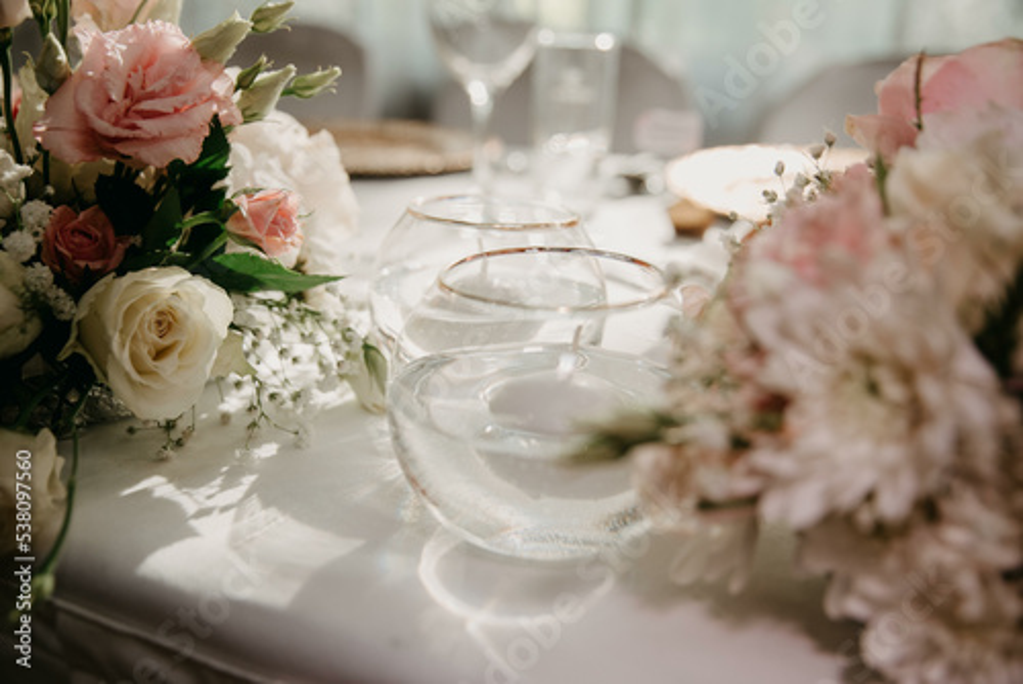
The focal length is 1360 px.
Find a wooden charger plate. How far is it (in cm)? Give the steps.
Position in the image: (399, 148)
Edge pixels: (312, 127), (471, 154)
Apparent size = √((471 - 312)² + (154 - 127)²) = 161 px
Actual size ≈ 15.4 cm
Distance = focal length × actual size / apparent size = 1360 × 15.4 / 161 = 130.1 cm
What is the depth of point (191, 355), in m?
0.562
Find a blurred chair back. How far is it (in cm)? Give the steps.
Position in the image: (629, 113)
Edge pixels: (432, 115), (686, 93)
Apparent size = √((686 - 432)² + (115 - 93)²) = 255 px
Actual size ≈ 33.1 cm
Distance = focal length × actual size / apparent size = 1360 × 33.1 / 255 = 176.5 cm
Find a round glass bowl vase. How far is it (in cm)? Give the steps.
Position in the image: (528, 396)
Edge pixels: (487, 547), (569, 248)
Apparent size = √((569 - 487)² + (547 - 248)²) = 310 px
Actual size ≈ 12.0 cm
Distance = focal length × actual size / apparent size = 1360 × 12.0 / 310 = 52.6 cm
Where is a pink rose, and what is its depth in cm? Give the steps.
Position in the image: (138, 99)
Edge pixels: (39, 121), (230, 76)
Apparent size = √((230 - 39)² + (121 - 76)²) = 196 px
Actual size ≈ 8.2 cm
Distance = focal length × actual size / apparent size = 1360 × 8.2 / 196 = 56.9 cm
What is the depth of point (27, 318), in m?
0.556
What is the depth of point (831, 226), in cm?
43.8
